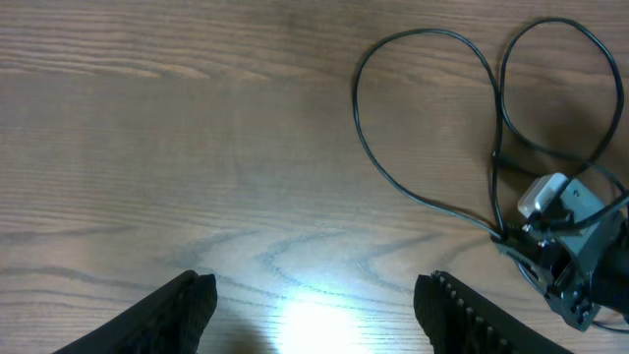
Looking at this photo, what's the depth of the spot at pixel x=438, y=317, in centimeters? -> around 8.8 centimeters
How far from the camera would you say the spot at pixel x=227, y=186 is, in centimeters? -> around 37.8 centimeters
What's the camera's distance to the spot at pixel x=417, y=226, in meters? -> around 0.381 meters
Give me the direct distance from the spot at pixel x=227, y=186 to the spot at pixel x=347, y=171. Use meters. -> around 0.143 meters
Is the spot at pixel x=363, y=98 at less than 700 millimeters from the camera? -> yep
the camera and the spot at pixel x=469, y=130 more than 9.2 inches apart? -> yep
